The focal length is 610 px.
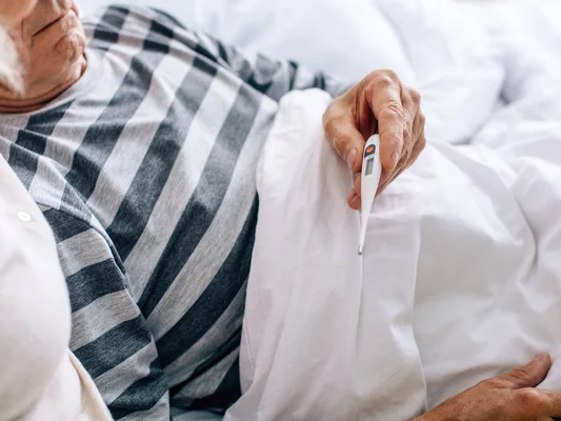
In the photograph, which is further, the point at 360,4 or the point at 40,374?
the point at 360,4

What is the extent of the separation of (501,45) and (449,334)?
694 millimetres

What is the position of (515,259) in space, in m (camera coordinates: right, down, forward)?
(0.32, 0.07, 0.83)

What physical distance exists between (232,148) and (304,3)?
53cm

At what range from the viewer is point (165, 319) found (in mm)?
828

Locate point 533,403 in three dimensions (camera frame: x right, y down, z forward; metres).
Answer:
(0.29, 0.22, 0.71)

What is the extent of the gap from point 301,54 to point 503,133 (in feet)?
1.46

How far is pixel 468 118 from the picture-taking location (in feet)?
3.74

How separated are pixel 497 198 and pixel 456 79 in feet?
1.24

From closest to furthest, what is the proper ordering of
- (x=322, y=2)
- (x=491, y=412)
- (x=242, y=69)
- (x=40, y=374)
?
1. (x=40, y=374)
2. (x=491, y=412)
3. (x=242, y=69)
4. (x=322, y=2)

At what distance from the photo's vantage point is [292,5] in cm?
132

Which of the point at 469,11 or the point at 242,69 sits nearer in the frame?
the point at 242,69

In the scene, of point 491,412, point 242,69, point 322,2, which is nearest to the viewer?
point 491,412

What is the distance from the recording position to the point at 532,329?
2.62ft

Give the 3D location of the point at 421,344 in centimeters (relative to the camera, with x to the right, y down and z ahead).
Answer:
(18, 18, 80)

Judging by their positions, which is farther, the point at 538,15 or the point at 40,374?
the point at 538,15

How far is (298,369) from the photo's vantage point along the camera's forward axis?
0.76 m

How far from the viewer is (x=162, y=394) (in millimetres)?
787

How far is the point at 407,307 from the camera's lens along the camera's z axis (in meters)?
0.77

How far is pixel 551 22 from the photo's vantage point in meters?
1.32

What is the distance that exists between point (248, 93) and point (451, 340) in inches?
20.1

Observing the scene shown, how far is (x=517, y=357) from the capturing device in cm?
78

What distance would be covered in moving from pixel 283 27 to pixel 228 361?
29.5 inches
